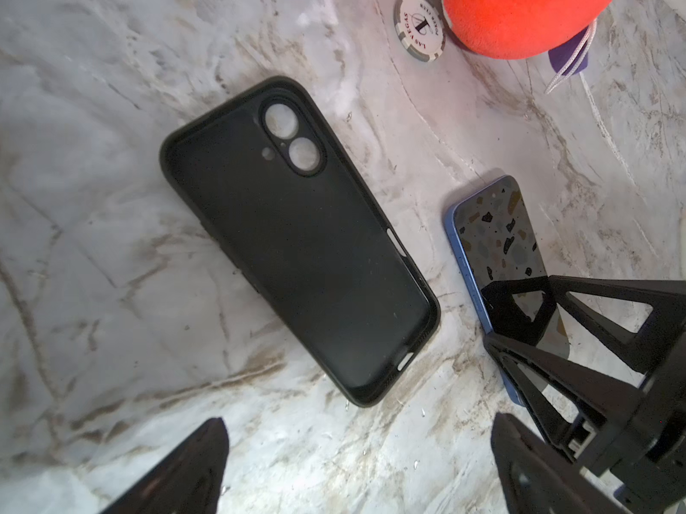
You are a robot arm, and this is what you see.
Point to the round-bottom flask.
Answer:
I'd need a view that shows the round-bottom flask, and this one doesn't.
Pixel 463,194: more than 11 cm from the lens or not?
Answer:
Yes.
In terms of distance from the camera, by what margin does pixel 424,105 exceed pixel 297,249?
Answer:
Along the optical axis, pixel 424,105 is offset behind pixel 297,249 by 4.3 cm.
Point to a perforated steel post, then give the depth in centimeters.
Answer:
I can't answer that: there isn't a perforated steel post in the photo.
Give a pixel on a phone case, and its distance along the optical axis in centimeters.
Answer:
298,240, 14.8 cm
